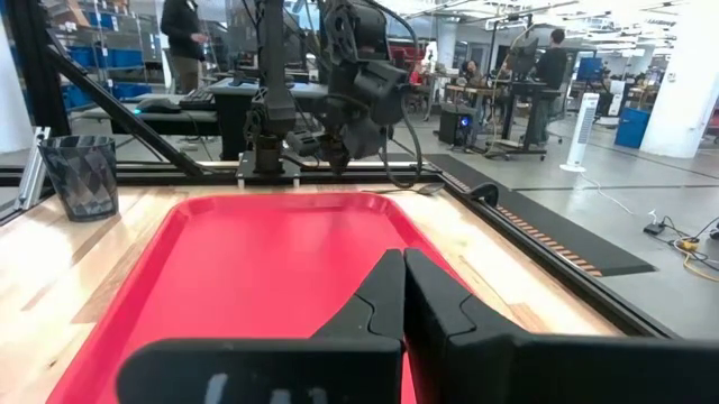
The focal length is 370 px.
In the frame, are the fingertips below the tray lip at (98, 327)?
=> no
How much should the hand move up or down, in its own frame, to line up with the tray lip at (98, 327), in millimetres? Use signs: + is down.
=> 138
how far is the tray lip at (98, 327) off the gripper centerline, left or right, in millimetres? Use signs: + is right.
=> -222
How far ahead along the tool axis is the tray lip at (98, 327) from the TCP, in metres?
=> 0.140
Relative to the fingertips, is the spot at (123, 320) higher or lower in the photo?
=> lower
